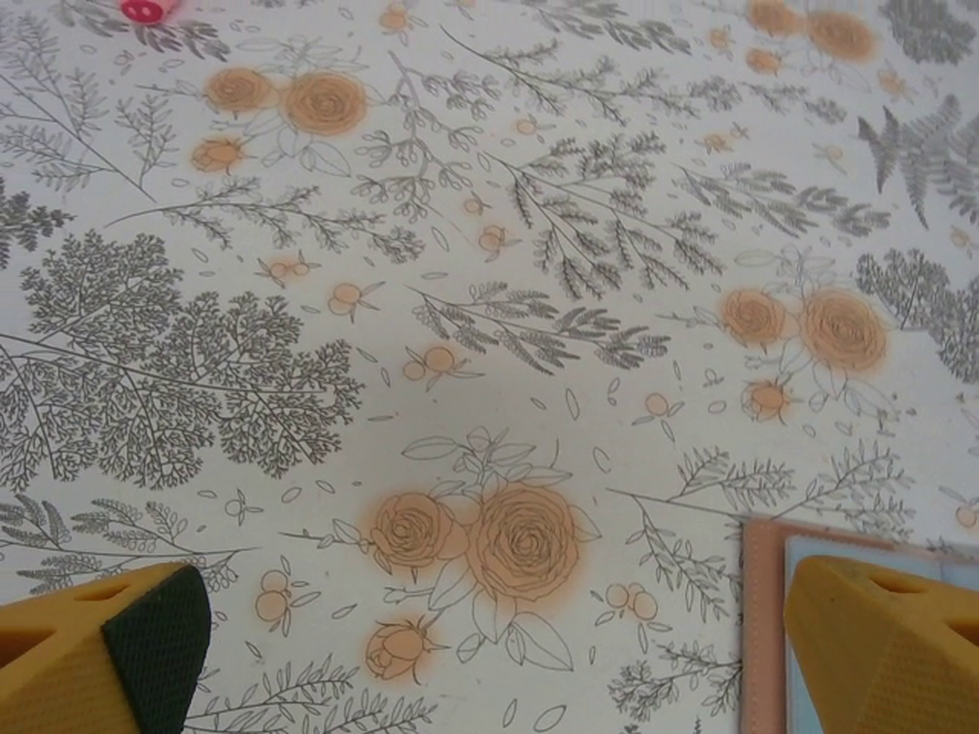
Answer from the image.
the floral table cloth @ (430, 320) sideways distance from gripper	2.5 centimeters to the left
fingers to the floral table cloth forward along the approach axis	16.4 centimeters
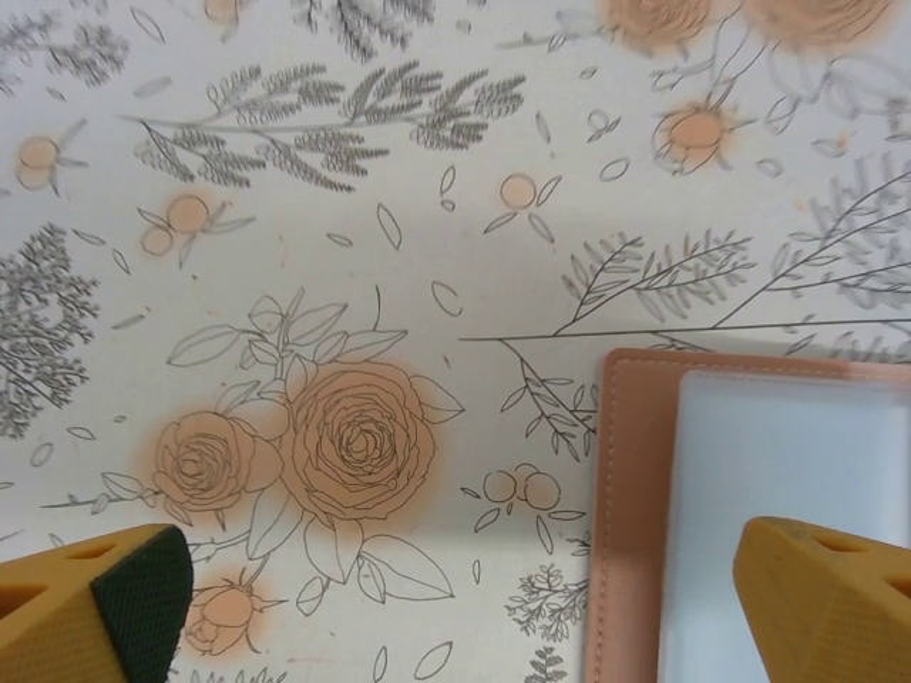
the card holder @ (641, 380) sideways distance from gripper	4.6 centimeters to the right
fingers to the card holder @ (641, 380) forward along the approach axis	5.4 centimeters
